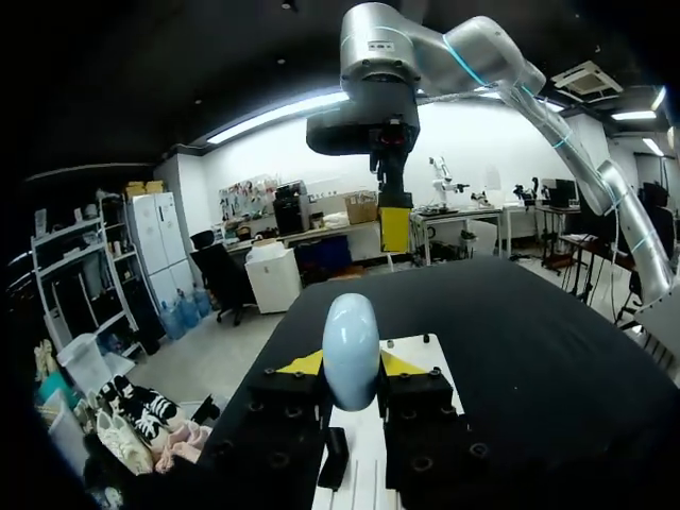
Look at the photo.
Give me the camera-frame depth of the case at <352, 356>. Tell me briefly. 0.08 m.
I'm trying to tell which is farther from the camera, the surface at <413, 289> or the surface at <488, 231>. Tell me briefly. The surface at <488, 231>, by depth.
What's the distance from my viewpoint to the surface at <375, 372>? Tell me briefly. About 0.08 m from the camera.
